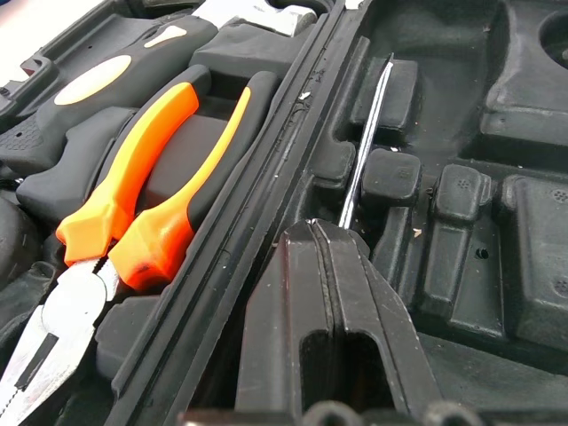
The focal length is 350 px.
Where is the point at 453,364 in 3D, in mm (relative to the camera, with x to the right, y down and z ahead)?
(45, 40, 95)

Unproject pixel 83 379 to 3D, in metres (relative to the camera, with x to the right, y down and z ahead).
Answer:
(-0.053, 0.043, 0.092)

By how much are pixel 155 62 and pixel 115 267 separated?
0.334 feet

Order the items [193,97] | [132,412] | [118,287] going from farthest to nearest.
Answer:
[193,97] → [118,287] → [132,412]

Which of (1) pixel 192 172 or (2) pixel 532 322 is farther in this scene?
(1) pixel 192 172

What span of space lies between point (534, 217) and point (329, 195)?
0.06 metres

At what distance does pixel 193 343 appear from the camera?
8.5 centimetres

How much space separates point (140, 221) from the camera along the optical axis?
0.11m

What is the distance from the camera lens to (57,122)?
0.14m

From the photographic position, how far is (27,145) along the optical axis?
0.14m

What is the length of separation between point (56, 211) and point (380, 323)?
0.11 m

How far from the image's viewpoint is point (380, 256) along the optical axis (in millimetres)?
101

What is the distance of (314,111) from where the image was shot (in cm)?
12.6

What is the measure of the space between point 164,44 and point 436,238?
0.483 ft

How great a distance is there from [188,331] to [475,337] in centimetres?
7.5

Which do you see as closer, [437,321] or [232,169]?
[437,321]

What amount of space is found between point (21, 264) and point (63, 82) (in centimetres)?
9.6

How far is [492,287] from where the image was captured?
9.8 cm

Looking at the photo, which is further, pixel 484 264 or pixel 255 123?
pixel 255 123

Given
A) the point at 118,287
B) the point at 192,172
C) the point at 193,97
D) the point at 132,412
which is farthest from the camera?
the point at 193,97

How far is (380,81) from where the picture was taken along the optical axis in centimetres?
14.4

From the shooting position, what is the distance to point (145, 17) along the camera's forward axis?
20.2cm

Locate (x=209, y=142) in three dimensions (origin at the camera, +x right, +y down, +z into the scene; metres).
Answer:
(-0.029, -0.027, 0.133)
